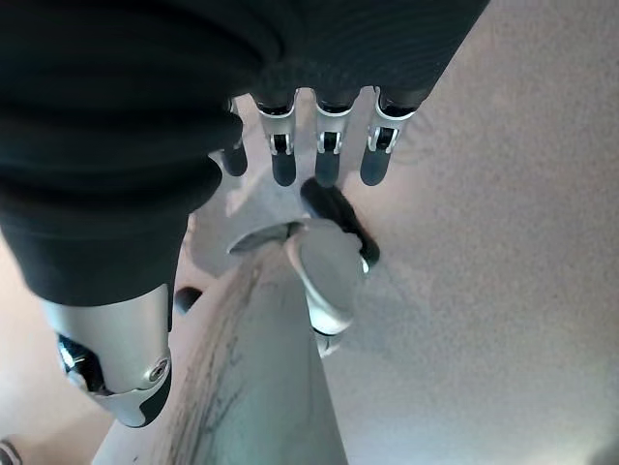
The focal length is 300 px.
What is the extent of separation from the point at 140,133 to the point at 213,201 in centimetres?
58.9

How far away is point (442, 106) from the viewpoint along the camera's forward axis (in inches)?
20.05

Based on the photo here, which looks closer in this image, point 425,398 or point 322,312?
point 322,312

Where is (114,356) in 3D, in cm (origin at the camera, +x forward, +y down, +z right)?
(7.6, 2.7, -4.5)

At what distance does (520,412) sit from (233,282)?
0.683 metres

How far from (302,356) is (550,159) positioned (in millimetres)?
575

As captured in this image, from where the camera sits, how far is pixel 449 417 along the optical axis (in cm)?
61.6

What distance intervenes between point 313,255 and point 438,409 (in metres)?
0.555

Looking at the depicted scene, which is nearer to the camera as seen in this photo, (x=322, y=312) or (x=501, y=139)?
(x=322, y=312)

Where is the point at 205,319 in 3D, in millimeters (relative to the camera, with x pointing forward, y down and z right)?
(151, 35, -44)

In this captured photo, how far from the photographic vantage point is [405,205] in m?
0.552

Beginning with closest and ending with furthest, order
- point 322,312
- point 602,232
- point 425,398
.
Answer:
point 322,312, point 602,232, point 425,398

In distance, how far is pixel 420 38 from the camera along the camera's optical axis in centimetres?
7.3

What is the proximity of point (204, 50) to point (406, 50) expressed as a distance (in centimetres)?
5.2

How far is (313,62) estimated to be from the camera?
0.078 m

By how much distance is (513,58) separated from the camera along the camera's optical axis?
1.570 ft

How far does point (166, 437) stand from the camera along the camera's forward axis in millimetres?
94

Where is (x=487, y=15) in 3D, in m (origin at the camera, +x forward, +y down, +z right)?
(0.472, -0.359, 0.297)

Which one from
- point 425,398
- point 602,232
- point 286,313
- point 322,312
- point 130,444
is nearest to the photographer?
point 130,444

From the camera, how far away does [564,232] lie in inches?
20.14

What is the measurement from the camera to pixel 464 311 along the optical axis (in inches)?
22.35

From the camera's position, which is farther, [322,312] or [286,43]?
[322,312]

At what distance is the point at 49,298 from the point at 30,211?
0.021 meters
